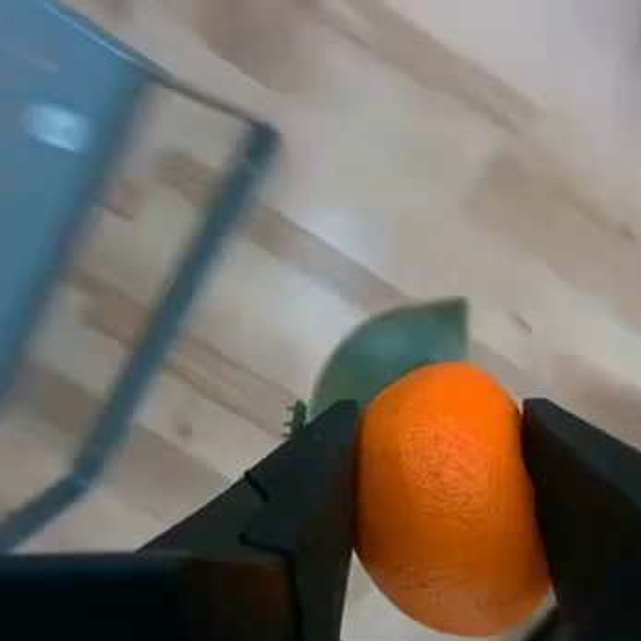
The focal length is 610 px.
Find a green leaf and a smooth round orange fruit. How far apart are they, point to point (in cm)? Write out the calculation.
Green leaf: at (412, 338), depth ≈ 28.4 cm
Smooth round orange fruit: at (446, 536), depth ≈ 8.6 cm
Offset across the image ≈ 2.5 cm
Depth offset = 28.4 - 8.6 = 19.8 cm
Total distance = √(offset across the image² + depth offset²) = √(2.5² + 19.8²) = 20.0 cm
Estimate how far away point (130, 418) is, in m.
0.308
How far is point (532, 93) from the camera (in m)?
0.256
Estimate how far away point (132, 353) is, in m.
0.300
